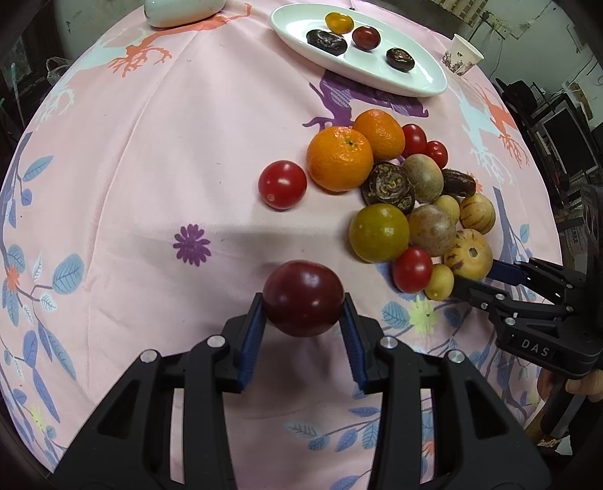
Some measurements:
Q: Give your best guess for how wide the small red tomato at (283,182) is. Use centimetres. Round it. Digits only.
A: 3
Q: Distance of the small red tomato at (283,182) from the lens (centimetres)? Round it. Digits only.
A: 14
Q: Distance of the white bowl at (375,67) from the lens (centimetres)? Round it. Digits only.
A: 23
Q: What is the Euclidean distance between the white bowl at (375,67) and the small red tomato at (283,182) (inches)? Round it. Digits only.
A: 9
